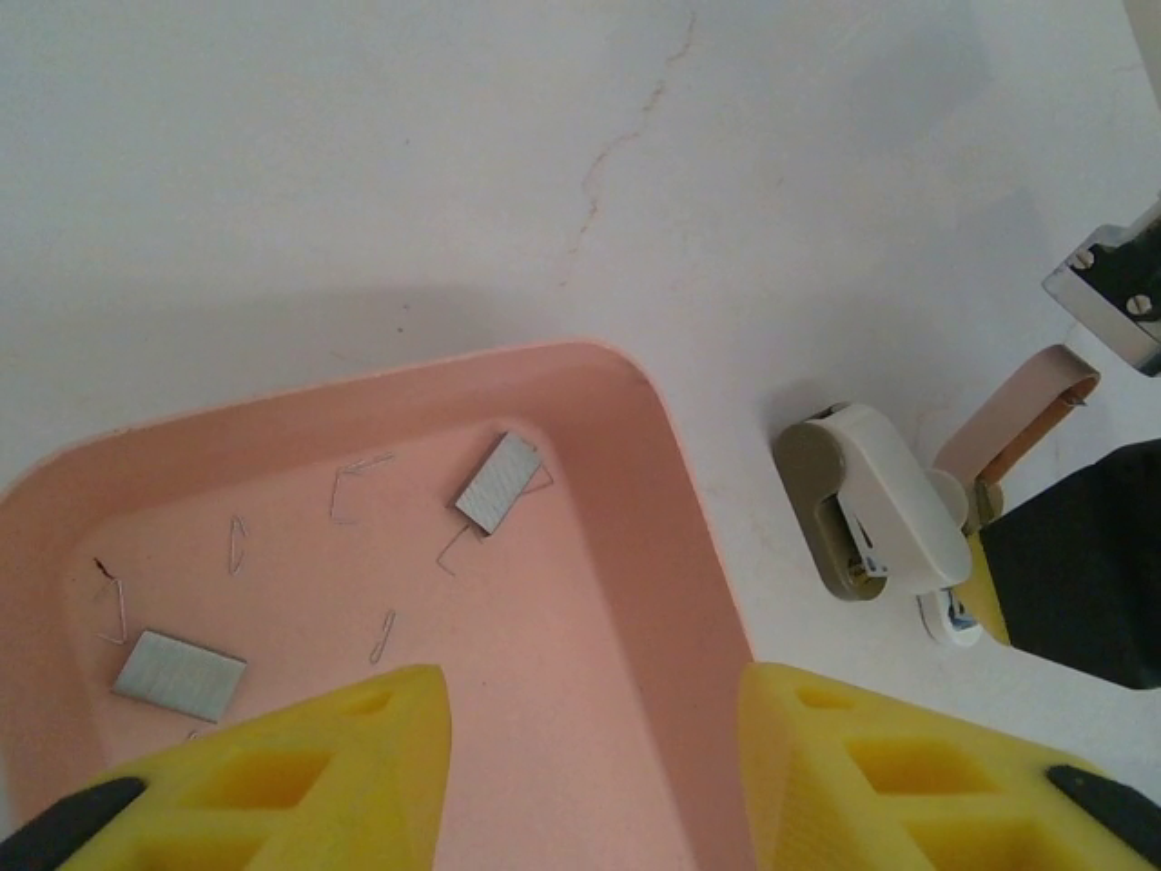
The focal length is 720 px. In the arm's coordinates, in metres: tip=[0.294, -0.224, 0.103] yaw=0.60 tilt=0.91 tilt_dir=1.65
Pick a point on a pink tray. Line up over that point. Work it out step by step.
Pink tray: pixel (583, 630)
Where the gripper would land: (395, 683)
Error right in the picture ≈ 0.050 m
Error up in the picture ≈ 0.012 m
Picture right, in the arm's axes = (cos(yaw), sin(yaw)) = (cos(0.60), sin(0.60)) = (0.825, 0.565)
Picture up, in the arm's axes = (-sin(yaw), cos(yaw)) = (-0.565, 0.825)
Move = error right × picture right + error up × picture up = 0.050 × (0.825, 0.565) + 0.012 × (-0.565, 0.825) = (0.034, 0.038) m
Goal = tip + move = (0.294, -0.224) + (0.034, 0.038) = (0.328, -0.186) m
Distance to move = √(0.034² + 0.038²) = 0.051 m
Lined up to begin with (within 0.02 m)? 0.051 ≥ 0.02, so no
